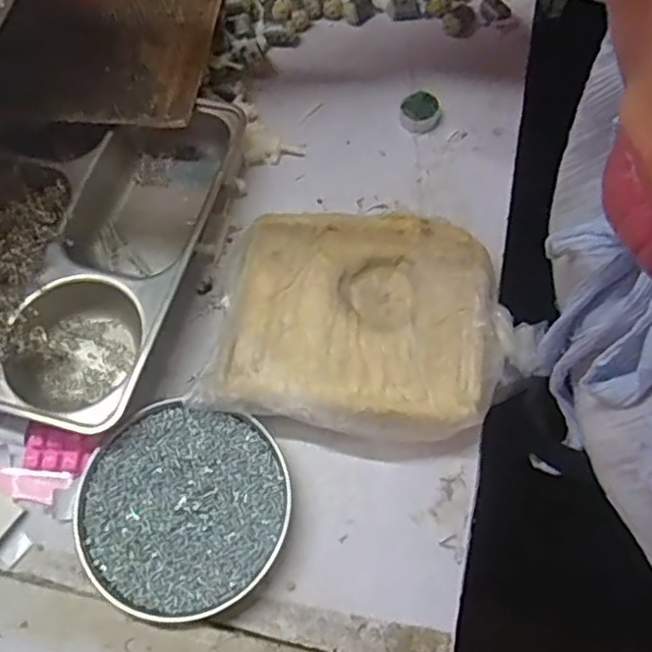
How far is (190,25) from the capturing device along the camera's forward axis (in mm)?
575

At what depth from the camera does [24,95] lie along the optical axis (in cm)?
53.5

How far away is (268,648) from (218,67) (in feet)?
1.515

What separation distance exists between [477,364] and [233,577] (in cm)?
20.6

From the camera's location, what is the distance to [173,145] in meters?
0.552

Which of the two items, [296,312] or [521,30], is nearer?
[296,312]

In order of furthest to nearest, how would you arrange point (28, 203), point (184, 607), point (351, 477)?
point (28, 203)
point (351, 477)
point (184, 607)

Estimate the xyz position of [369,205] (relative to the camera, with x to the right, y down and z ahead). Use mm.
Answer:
(36, -99, 534)

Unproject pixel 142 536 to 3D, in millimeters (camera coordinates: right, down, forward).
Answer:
(-117, 135, 417)

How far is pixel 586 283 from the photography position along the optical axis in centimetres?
36.9

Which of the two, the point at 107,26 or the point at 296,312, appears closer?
the point at 296,312

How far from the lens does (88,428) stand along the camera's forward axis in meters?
0.421

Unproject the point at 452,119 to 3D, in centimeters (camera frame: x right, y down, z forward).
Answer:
(10.8, -17.7, 56.0)

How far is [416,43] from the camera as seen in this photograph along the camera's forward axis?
23.74 inches

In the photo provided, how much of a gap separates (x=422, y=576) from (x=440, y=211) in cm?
27.6

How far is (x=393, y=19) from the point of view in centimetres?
61.5

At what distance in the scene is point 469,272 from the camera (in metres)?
0.467

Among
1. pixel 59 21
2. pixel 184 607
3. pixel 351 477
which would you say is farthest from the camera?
pixel 59 21

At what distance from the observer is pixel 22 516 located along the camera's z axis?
0.436 m

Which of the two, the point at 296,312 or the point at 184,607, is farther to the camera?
the point at 296,312

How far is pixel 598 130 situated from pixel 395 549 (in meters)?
0.279

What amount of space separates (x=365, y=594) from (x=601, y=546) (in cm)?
20.5

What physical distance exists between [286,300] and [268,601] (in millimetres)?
201
